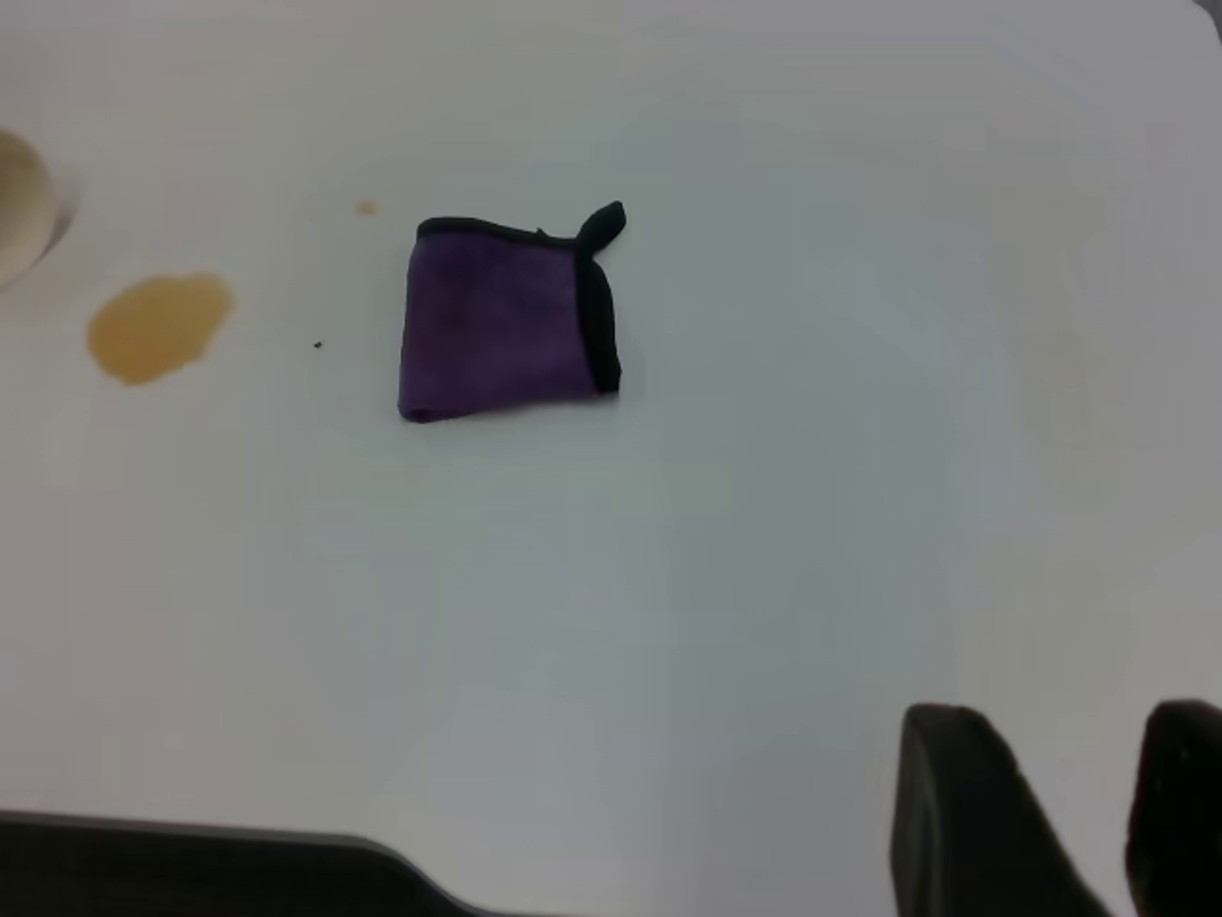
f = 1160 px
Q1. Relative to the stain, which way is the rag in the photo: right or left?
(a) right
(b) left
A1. a

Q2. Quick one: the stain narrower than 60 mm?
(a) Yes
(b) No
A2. b

